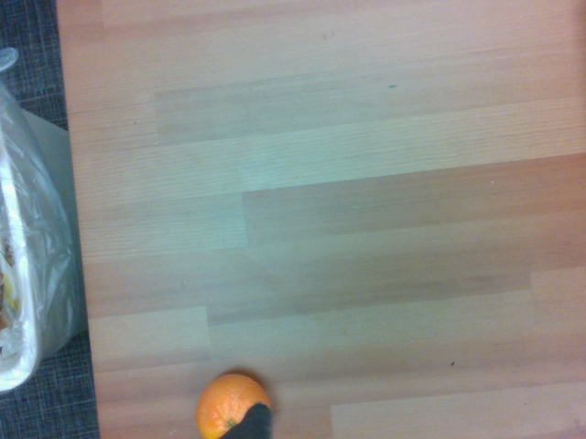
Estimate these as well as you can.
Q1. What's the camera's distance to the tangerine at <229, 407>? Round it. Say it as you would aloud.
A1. fourteen inches

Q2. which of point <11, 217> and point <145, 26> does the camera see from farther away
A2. point <11, 217>

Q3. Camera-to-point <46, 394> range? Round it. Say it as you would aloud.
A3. thirty-eight inches

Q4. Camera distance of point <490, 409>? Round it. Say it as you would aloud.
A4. fifteen inches

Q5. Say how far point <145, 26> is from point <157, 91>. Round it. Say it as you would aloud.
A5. two inches

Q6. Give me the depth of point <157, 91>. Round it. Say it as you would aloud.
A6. sixteen inches

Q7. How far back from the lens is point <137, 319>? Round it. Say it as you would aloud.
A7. fifteen inches

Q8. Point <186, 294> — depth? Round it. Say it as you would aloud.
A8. fifteen inches

